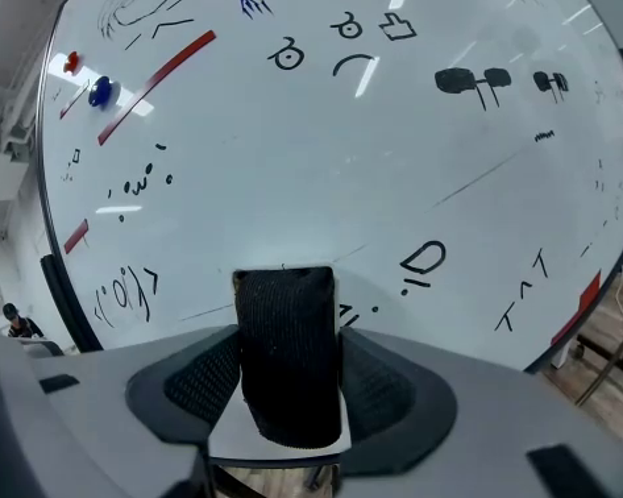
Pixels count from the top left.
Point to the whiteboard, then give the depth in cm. 393,160, 10 centimetres
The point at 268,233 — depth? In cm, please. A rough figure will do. About 11 centimetres.
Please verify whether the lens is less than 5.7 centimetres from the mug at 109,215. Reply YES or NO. I can't find the mug in this picture.
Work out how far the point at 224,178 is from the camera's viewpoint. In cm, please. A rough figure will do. I'd estimate 11 centimetres.
